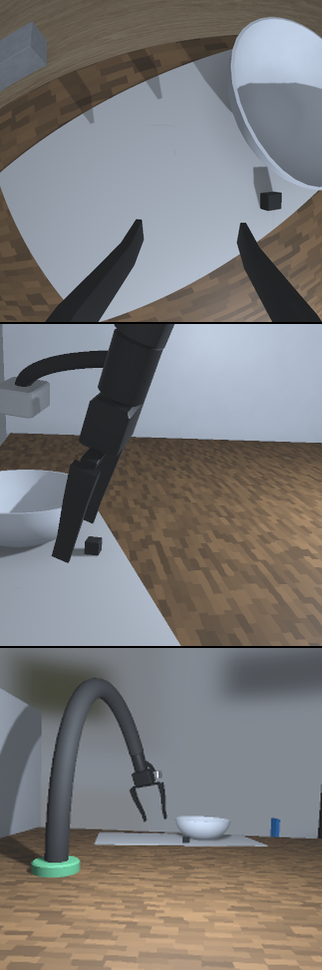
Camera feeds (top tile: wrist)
Before approaching the bowl seen at (295, 103), the arm must first move 5.4 inches right and 3.9 inches up.
Laterally, the cube seen at (270, 200) lies away from the gripper tips by 3.3 inches right.
Measured along the approach axis, the fingertips are short of the cube seen at (270, 200) by 2.6 inches.
